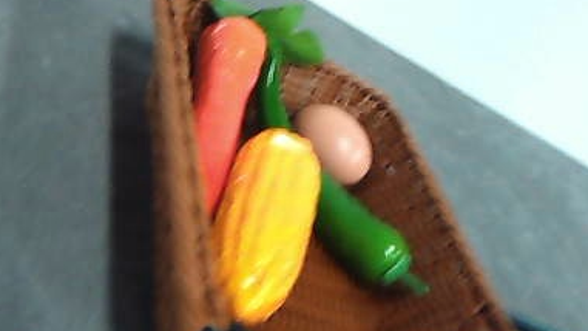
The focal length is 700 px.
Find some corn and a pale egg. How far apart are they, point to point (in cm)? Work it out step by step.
Corn: pixel (264, 220), depth ≈ 30.5 cm
Pale egg: pixel (337, 141), depth ≈ 44.8 cm
Offset in the image plane ≈ 6.9 cm
Depth offset = 44.8 - 30.5 = 14.3 cm
Distance = √(offset in the image plane² + depth offset²) = √(6.9² + 14.3²) = 15.9 cm
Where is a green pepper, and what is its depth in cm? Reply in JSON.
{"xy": [360, 237], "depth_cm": 38.6}
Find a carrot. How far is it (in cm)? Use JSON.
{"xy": [226, 98], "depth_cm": 36.9}
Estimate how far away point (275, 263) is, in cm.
29.2
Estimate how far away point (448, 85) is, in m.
0.898
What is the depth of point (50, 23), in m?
0.437
